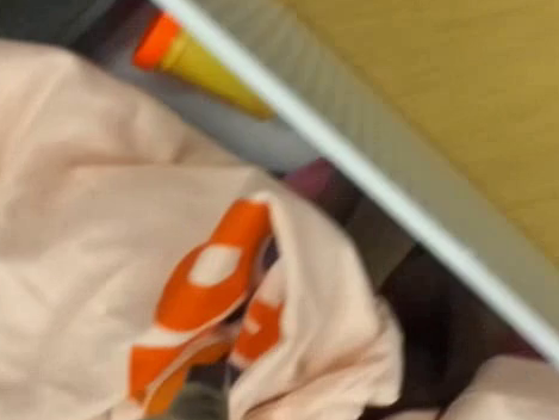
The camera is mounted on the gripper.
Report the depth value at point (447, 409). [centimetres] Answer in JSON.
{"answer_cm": 31}
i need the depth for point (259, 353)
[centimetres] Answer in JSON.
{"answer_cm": 28}
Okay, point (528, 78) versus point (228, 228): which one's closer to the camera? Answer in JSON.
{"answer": "point (228, 228)"}
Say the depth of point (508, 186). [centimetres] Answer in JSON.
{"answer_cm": 39}
